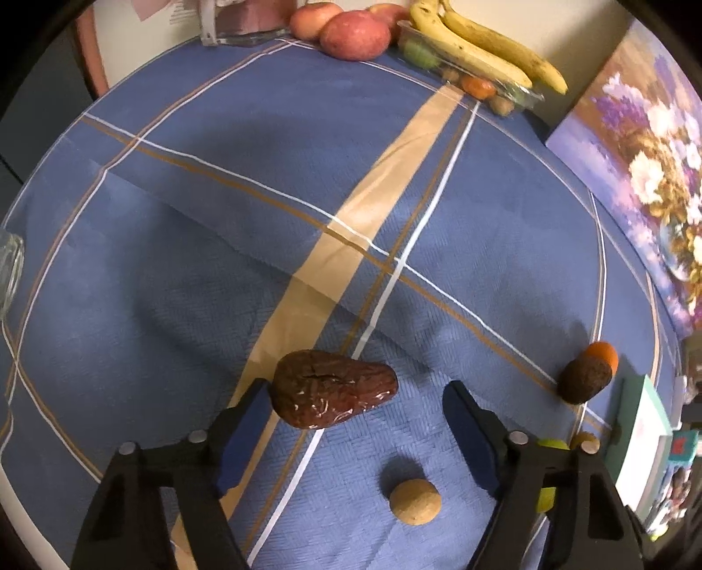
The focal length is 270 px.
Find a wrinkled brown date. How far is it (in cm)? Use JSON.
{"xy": [331, 388], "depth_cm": 10.0}
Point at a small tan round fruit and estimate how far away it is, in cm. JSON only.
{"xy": [414, 501], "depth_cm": 9.8}
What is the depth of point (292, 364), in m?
0.101
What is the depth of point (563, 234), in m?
0.187
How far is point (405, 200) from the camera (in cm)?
15.5
